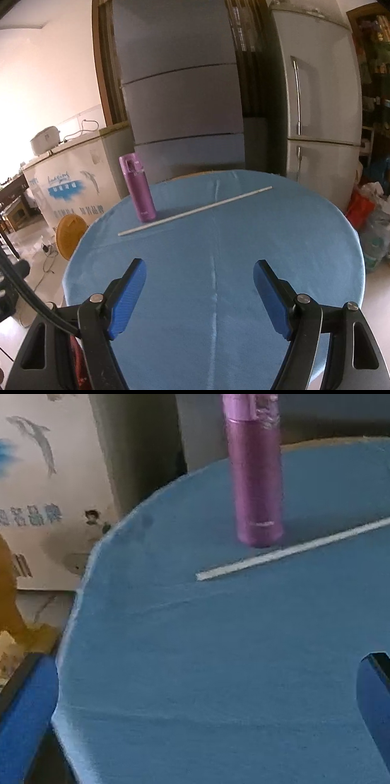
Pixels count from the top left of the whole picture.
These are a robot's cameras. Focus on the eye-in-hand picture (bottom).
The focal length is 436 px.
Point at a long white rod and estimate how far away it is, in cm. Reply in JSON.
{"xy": [352, 532], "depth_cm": 55.0}
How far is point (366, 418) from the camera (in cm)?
86.0
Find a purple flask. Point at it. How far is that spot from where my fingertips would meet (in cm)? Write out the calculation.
Where the fingertips would meet: pixel (203, 654), depth ~ 13.1 cm
Purple flask: pixel (253, 461), depth ~ 48.8 cm
Ahead = object depth - fingertip depth = 48.8 - 13.1 = 35.7 cm
Right of the fingertips ~ 5.6 cm
Down from the fingertips ~ -12.5 cm
Straight-line distance = sqrt(ahead**2 + right**2 + down**2) = sqrt(35.7**2 + 5.6**2 + (-12.5)**2) = 38.2 cm
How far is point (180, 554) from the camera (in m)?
0.56
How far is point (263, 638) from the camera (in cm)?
42.1
